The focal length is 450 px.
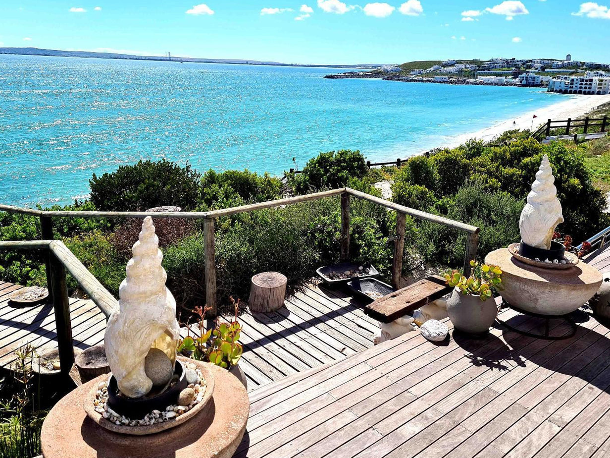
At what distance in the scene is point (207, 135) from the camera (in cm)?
4591

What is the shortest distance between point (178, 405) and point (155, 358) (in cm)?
26

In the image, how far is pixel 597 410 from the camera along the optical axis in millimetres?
3488

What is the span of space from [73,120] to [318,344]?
5682 cm

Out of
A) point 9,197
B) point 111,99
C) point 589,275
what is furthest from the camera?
point 111,99

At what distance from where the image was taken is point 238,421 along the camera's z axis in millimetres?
2365

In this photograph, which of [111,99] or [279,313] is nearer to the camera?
[279,313]

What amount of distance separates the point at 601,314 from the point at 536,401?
1859 millimetres

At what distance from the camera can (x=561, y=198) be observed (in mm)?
10815

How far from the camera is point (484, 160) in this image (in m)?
12.9

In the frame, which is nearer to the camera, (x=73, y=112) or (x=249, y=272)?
(x=249, y=272)

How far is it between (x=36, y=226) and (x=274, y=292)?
6899mm

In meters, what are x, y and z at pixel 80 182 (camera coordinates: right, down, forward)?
(-13.59, -2.82, 27.92)

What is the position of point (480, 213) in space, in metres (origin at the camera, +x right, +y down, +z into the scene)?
(3.78, -0.34, 9.68)

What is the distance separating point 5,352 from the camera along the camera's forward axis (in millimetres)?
4874

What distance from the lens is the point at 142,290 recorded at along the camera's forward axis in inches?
86.9

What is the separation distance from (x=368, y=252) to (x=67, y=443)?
17.5 feet

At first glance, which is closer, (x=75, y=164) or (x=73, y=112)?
(x=75, y=164)

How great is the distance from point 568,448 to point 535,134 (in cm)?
2787

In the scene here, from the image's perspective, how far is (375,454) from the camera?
3.03m

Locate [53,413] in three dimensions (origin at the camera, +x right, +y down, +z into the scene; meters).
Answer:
(-1.30, 0.95, 2.42)

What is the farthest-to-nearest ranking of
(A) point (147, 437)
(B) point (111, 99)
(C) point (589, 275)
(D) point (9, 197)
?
(B) point (111, 99) > (D) point (9, 197) > (C) point (589, 275) > (A) point (147, 437)

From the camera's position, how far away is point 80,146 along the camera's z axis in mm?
38343
